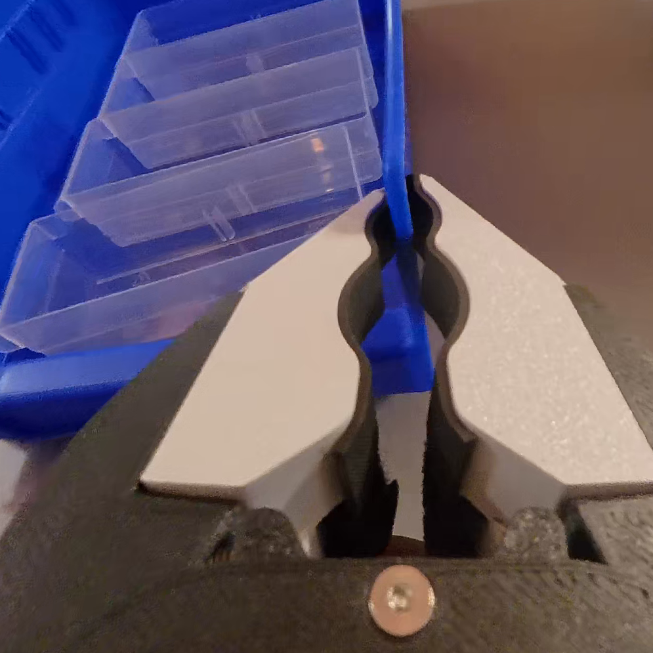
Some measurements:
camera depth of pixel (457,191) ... 9.1 inches
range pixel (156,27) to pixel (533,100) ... 10.0 inches
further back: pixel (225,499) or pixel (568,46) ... pixel (568,46)
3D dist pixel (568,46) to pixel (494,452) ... 10.9 inches
